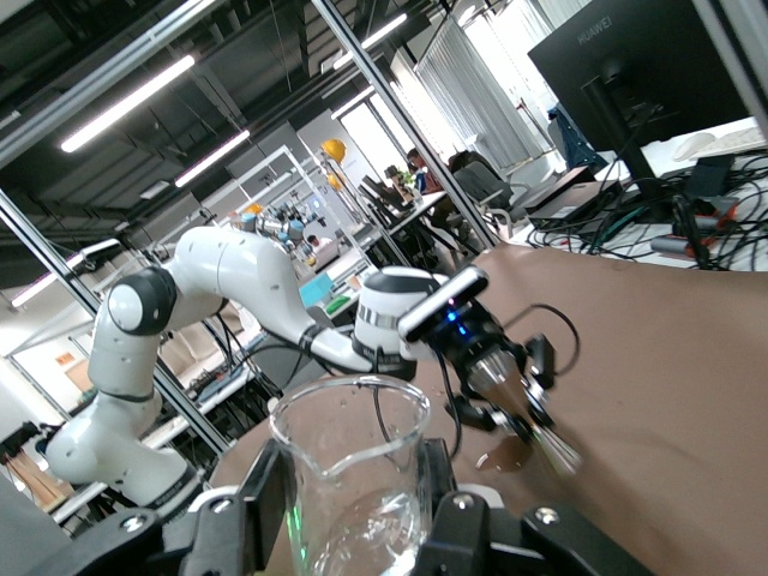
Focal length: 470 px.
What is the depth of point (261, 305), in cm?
70.1
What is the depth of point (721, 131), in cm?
115.1
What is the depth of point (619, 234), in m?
1.059
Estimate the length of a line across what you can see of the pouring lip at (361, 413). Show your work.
Real size ≈ 5.1 cm
Opposite edges: (283, 446), (418, 389)
Apparent size = √((418 − 283)² + (446 − 389)²) = 147 px
